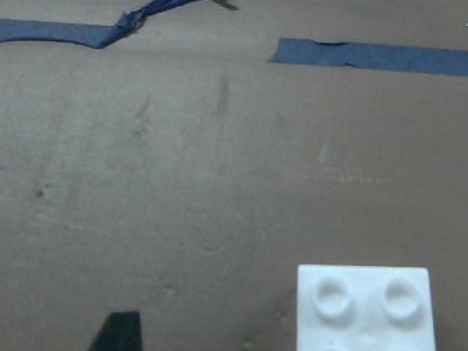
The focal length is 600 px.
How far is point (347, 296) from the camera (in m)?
0.141
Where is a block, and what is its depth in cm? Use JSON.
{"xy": [366, 347], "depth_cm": 13.7}
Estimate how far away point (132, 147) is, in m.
0.185
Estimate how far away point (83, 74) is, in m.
0.198
